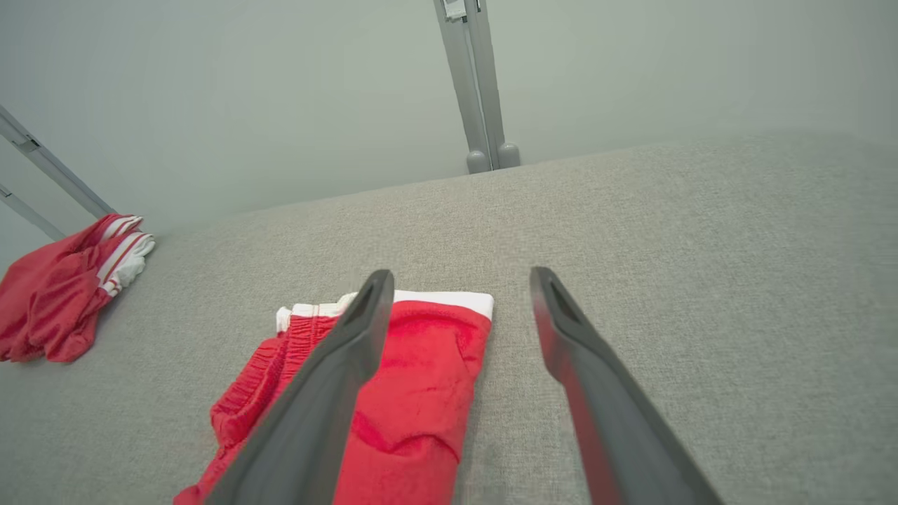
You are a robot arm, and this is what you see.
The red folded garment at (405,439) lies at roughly 16.9 cm from the camera.
